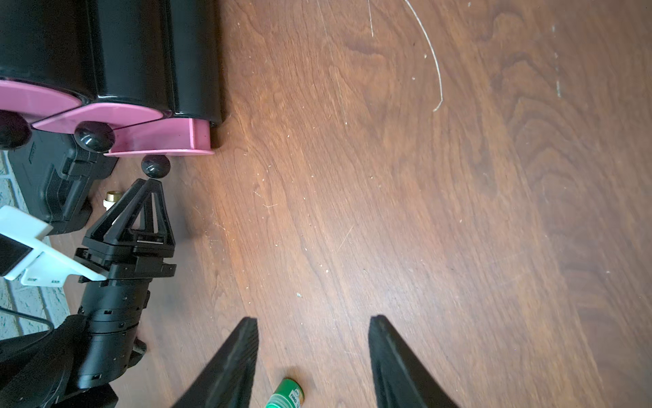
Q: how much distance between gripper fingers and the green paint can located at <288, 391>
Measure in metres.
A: about 0.219 m
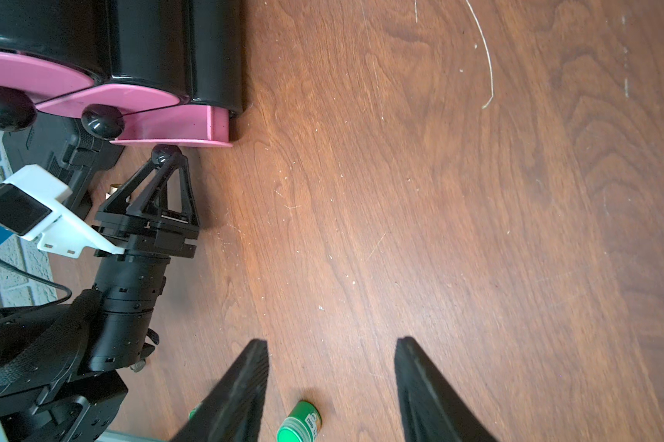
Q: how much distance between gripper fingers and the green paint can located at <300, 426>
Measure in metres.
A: about 0.213 m
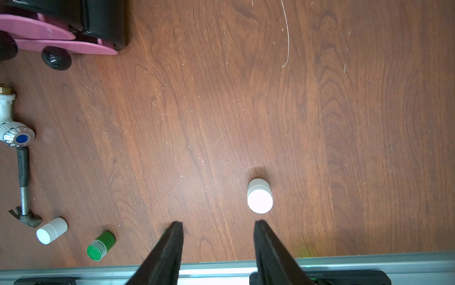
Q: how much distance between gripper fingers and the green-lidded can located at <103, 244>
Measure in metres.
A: about 0.327 m
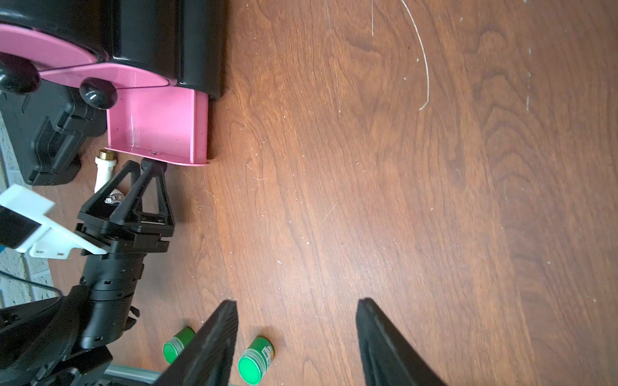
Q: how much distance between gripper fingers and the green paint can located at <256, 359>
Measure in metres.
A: about 0.214 m
